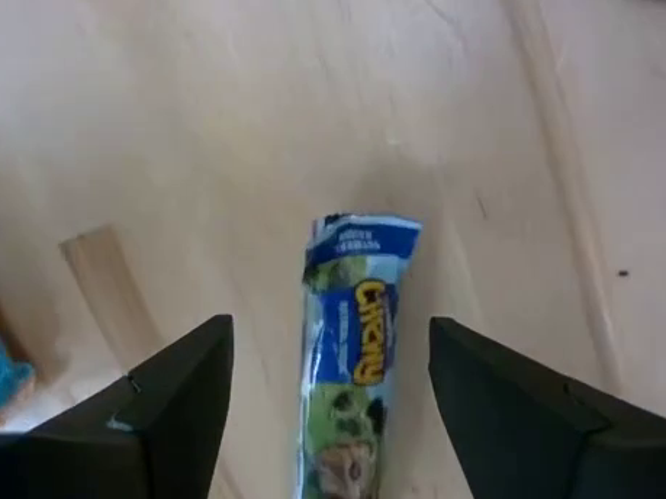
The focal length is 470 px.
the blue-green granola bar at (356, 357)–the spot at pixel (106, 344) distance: 3.9 in
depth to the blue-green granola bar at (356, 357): 5.4 in
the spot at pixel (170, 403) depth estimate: 2.5 in
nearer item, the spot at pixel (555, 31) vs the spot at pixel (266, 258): the spot at pixel (555, 31)
